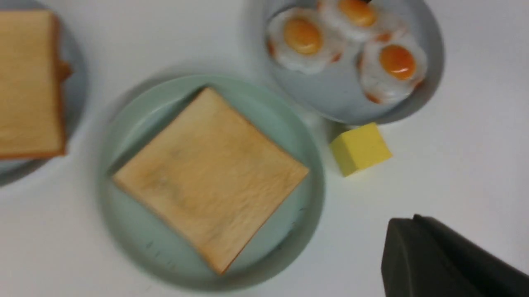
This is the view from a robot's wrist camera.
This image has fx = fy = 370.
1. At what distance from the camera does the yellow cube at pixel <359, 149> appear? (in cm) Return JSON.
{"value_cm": 31.9}
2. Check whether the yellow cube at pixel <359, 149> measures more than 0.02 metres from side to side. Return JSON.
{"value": true}
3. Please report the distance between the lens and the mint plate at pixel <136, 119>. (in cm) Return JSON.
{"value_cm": 32.5}
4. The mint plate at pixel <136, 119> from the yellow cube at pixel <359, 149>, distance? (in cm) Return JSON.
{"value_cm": 19.4}
